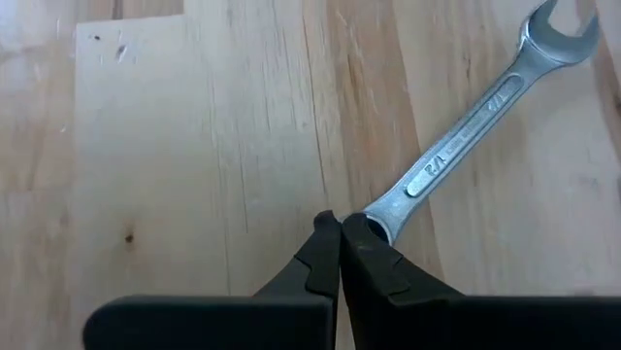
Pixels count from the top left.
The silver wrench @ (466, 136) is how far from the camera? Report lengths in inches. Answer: 4.7
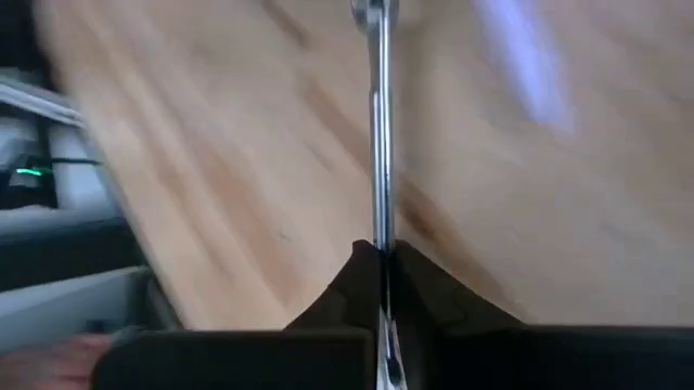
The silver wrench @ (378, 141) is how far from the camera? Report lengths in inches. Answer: 3.9
